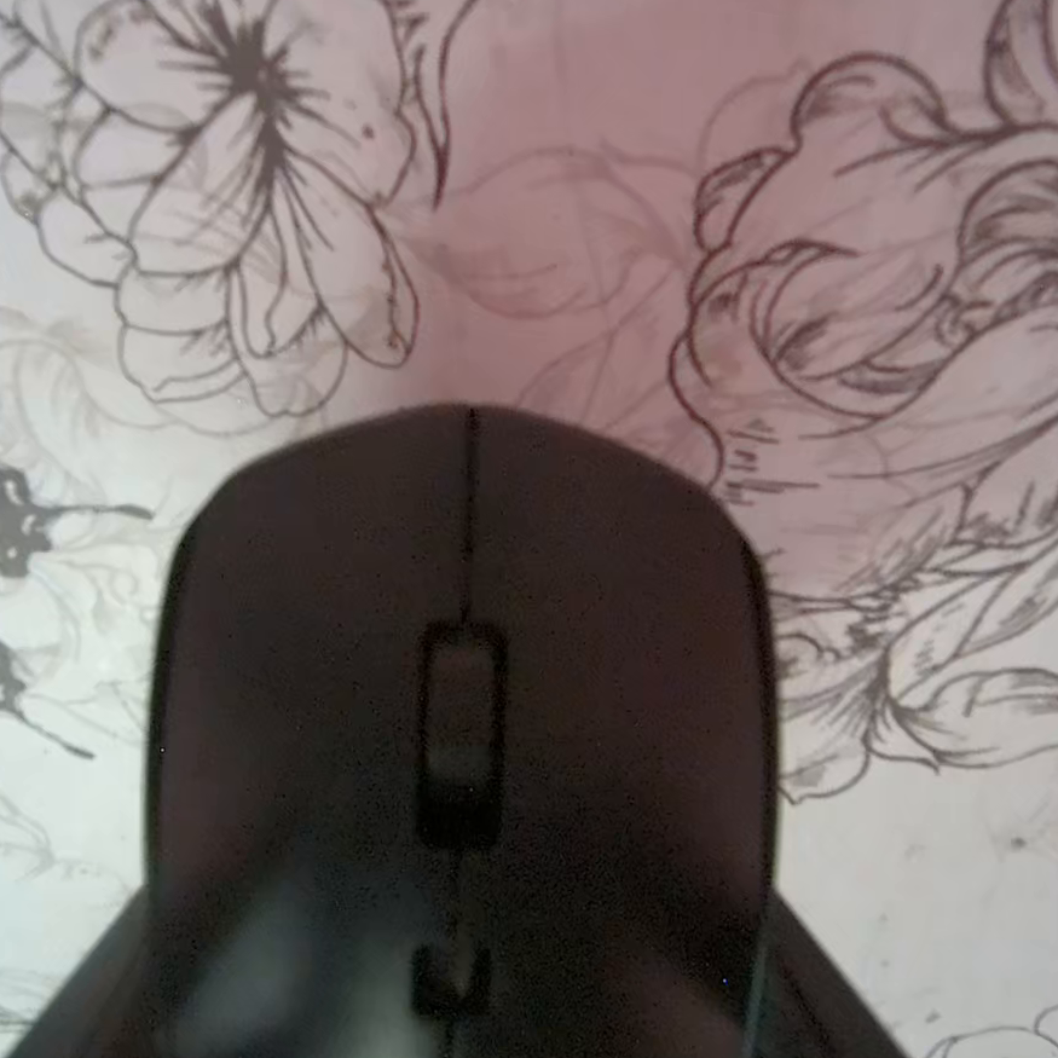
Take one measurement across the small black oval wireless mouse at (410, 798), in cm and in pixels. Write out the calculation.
Actual span: about 5.2 cm
Opposite edges: (149, 798), (774, 798)
Span in the image = 774 - 149 = 625 px
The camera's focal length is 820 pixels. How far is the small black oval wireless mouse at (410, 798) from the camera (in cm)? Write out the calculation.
Depth = focal length * actual span / span in the image = 820 * 5.2 / 625 = 6.8 cm
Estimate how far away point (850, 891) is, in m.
0.135
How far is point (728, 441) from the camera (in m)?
0.102
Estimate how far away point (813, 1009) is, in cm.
7.2
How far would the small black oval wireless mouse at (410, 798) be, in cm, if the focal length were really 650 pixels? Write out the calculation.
Depth = focal length * actual span / span in the image = 650 * 5.2 / 625 = 5.4 cm
